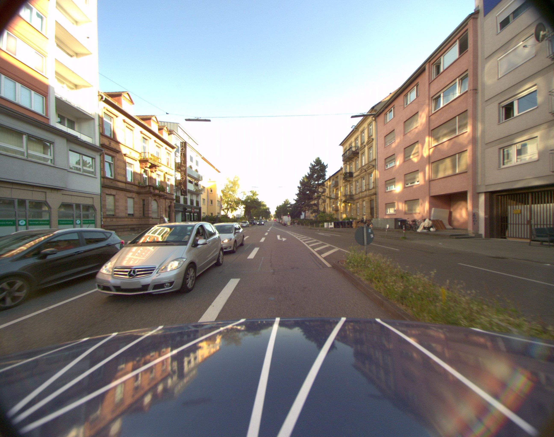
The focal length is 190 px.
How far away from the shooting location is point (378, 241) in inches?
579

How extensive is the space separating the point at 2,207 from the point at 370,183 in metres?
34.9

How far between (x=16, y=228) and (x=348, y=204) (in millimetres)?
38866

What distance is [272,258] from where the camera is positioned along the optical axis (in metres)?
8.62

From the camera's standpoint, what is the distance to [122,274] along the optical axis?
3.74 metres

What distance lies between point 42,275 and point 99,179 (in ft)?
57.9

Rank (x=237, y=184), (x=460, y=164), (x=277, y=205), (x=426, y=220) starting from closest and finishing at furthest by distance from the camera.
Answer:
(x=460, y=164) → (x=426, y=220) → (x=237, y=184) → (x=277, y=205)

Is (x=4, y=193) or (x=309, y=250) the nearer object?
(x=309, y=250)

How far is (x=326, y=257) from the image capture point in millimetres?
8467

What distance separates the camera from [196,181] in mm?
39327

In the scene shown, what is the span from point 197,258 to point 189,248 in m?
0.36

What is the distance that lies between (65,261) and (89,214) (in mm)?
16045

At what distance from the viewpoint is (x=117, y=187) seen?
19.4 meters

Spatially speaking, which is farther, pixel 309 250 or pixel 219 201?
pixel 219 201

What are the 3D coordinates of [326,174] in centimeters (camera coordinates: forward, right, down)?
(4417, 1091, -1043)

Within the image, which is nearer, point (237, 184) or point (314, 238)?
point (314, 238)

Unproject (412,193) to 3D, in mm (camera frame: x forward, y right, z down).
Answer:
(20086, 13844, -2819)

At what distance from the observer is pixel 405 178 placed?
21200 mm

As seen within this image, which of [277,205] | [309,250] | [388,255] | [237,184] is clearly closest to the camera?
[388,255]

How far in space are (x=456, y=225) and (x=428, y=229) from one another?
2200mm

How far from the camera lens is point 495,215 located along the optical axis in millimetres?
12870

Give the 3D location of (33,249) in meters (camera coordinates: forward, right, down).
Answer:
(4.23, -5.32, 0.64)

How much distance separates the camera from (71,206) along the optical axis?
15.5 metres
